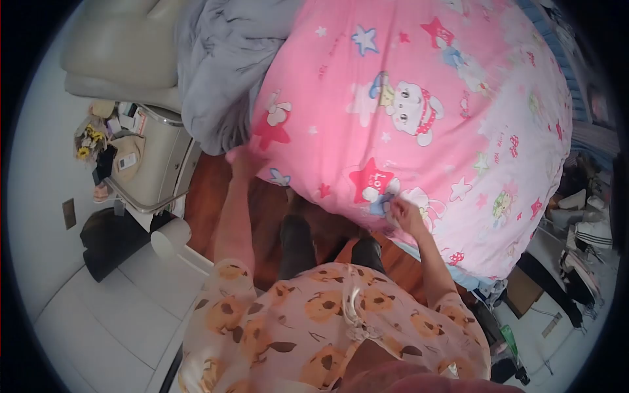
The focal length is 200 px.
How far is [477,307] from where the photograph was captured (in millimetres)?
1418

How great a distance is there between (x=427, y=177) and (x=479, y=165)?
250 millimetres

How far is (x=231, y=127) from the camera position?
1.926 feet

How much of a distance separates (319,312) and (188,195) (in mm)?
1206

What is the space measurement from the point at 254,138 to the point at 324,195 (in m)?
0.275

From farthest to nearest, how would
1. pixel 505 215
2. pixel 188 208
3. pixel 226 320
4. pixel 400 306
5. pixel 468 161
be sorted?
1. pixel 188 208
2. pixel 505 215
3. pixel 468 161
4. pixel 400 306
5. pixel 226 320

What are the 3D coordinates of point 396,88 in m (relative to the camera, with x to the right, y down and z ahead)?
(0.226, -0.333, 0.478)

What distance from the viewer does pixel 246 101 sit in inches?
21.04

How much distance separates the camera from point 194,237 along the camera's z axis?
123.1cm

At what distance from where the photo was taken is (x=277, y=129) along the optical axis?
49.0 centimetres

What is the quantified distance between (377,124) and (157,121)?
80.9 centimetres

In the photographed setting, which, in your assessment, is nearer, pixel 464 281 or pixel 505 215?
pixel 505 215

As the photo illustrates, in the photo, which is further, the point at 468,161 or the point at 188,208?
the point at 188,208

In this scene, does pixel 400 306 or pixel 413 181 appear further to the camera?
pixel 413 181

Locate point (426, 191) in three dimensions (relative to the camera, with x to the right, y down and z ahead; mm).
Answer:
(358, -43, 591)

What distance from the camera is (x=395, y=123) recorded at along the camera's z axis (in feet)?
1.721

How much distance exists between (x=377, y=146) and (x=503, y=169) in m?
0.595

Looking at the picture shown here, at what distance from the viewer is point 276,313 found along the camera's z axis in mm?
244

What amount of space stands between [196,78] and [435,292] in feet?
2.805

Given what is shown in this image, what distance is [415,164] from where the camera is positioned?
56.7 centimetres

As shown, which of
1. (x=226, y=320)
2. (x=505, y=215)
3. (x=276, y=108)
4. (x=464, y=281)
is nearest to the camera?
(x=226, y=320)

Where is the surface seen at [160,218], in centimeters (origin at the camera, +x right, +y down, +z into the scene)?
(-107.7, 9.8, 107.8)

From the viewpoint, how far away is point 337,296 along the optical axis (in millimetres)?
279
